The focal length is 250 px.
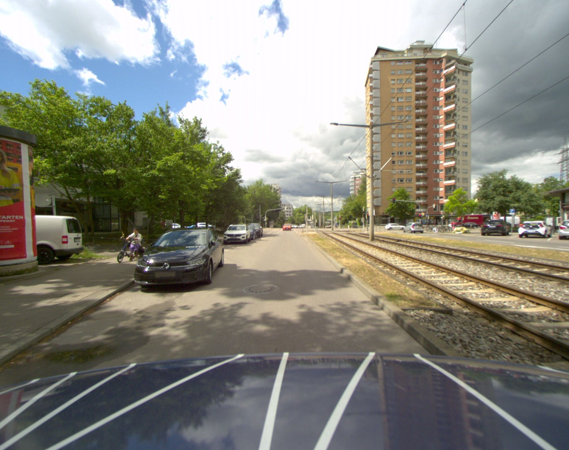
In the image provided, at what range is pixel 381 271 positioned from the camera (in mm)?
7405

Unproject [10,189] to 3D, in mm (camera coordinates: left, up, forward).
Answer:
(7692, 999, 7232)

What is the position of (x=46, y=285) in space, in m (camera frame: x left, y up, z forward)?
(6.24, -1.59, 6.76)

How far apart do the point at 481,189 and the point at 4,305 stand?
49.1 m

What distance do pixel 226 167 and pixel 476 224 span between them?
59.9m

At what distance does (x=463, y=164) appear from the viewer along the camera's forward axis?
79.0 metres

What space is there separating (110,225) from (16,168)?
25.9 m

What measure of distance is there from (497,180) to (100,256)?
46798mm

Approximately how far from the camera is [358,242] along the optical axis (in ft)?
67.2

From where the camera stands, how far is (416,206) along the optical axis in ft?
257

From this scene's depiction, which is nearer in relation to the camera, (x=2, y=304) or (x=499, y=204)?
(x=2, y=304)

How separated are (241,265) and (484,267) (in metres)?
8.86

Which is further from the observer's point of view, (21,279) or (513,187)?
(513,187)

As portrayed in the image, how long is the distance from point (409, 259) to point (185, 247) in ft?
29.3

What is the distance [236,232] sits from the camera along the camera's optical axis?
65.0ft

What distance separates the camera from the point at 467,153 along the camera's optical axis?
261 ft

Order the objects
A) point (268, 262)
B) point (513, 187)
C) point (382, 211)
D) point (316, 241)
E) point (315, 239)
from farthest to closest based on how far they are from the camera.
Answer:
point (382, 211)
point (513, 187)
point (315, 239)
point (316, 241)
point (268, 262)

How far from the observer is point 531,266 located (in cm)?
892

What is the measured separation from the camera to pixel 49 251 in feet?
31.8

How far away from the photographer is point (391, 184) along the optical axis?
257 ft

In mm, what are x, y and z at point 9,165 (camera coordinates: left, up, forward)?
(7683, 1646, 7197)

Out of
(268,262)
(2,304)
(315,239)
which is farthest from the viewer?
(315,239)

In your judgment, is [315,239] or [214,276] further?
[315,239]
